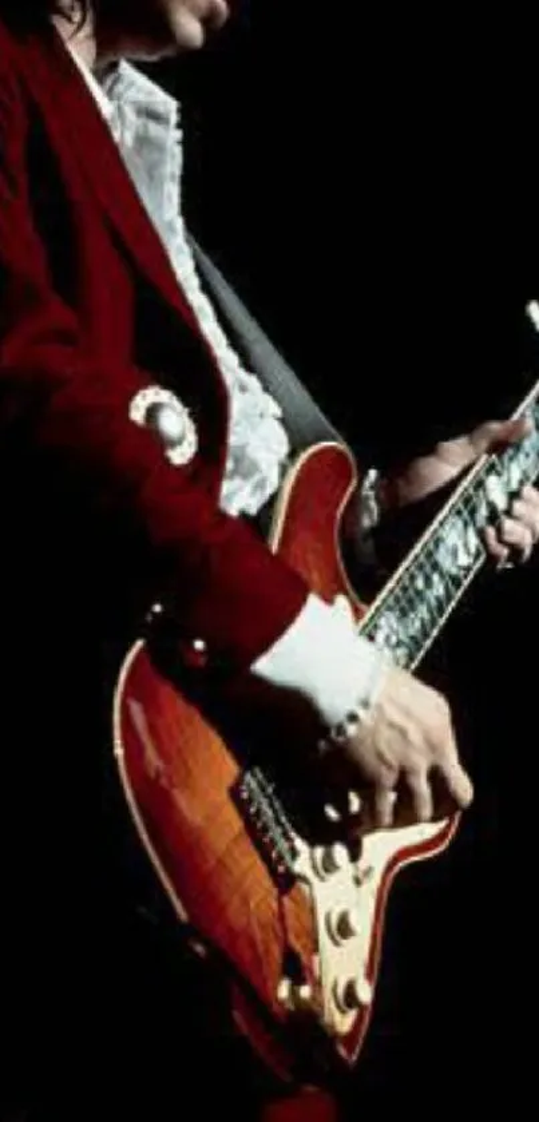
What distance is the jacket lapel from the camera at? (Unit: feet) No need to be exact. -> 5 feet
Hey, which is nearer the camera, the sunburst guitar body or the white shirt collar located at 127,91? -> the sunburst guitar body
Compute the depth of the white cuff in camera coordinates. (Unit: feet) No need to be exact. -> 5 feet
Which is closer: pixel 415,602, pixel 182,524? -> pixel 182,524
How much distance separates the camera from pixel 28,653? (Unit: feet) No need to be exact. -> 5 feet
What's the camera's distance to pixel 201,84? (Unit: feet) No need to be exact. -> 8 feet
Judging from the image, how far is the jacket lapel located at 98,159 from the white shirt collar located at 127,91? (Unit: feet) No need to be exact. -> 1 foot
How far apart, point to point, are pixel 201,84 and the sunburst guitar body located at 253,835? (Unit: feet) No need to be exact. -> 4 feet
